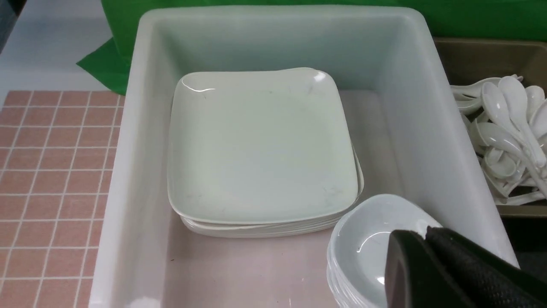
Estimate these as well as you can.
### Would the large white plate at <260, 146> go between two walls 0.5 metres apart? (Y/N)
Y

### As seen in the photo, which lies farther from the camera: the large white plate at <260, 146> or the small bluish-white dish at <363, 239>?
Checking the large white plate at <260, 146> against the small bluish-white dish at <363, 239>, the farther from the camera turns out to be the large white plate.

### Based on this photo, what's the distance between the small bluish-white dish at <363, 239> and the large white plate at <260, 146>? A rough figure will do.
In the real scene, the small bluish-white dish at <363, 239> and the large white plate at <260, 146> are separated by 19 centimetres, point to point.

